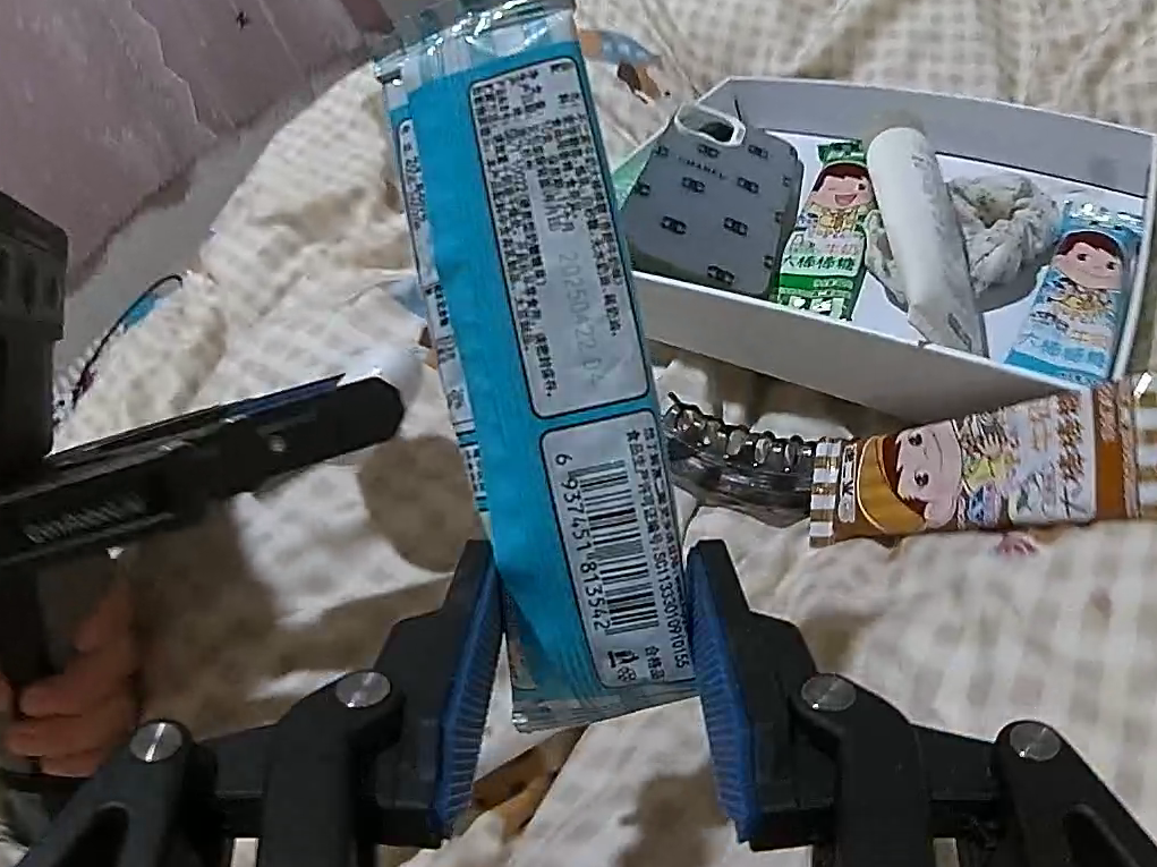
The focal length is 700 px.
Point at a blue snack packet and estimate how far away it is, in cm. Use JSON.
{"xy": [527, 320], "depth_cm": 11.2}
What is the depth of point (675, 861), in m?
0.13
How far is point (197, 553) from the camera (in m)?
0.22
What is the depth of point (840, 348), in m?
0.23
